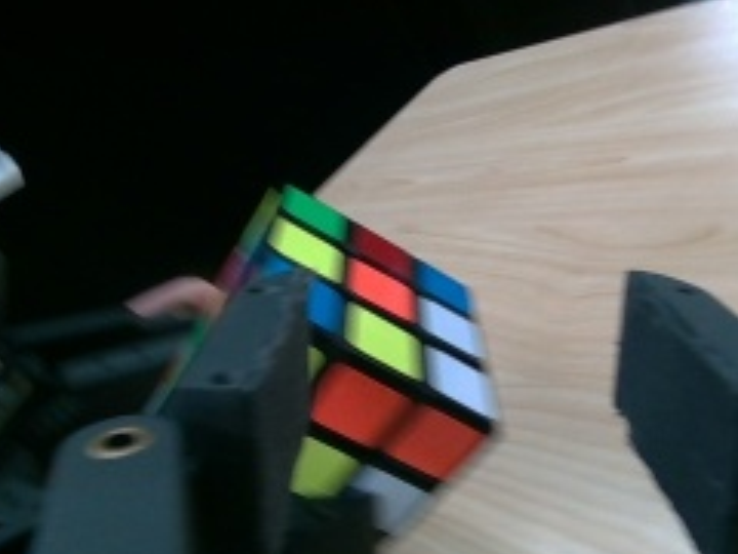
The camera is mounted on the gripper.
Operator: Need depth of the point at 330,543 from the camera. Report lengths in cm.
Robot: 13.0 cm
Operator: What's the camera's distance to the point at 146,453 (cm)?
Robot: 6.5 cm
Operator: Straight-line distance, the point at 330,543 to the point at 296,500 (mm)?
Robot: 11 mm
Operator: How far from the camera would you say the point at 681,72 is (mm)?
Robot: 397 mm
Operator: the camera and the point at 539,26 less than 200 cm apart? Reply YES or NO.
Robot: YES
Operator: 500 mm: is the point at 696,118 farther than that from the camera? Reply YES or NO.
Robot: NO
